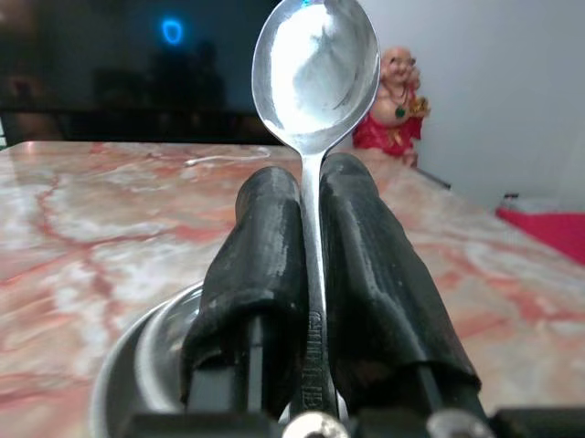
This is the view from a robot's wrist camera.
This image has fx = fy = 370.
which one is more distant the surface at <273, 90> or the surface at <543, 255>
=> The surface at <543, 255>
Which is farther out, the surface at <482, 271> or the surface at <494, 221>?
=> The surface at <494, 221>
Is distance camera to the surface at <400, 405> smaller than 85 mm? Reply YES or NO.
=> YES
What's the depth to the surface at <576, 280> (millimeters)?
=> 426 mm
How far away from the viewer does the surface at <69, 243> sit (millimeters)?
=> 418 mm
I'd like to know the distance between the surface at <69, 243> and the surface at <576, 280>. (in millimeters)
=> 590 mm
